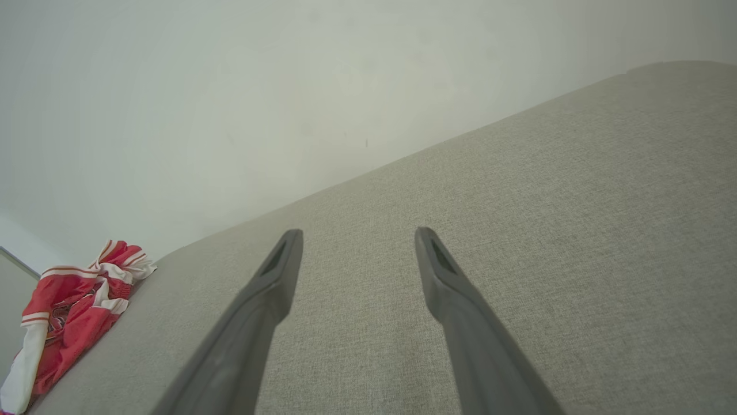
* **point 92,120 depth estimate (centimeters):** 62.9
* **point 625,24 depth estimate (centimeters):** 43.6
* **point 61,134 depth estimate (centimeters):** 65.5
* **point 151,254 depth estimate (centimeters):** 85.9
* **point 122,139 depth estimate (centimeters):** 65.1
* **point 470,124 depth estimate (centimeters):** 55.3
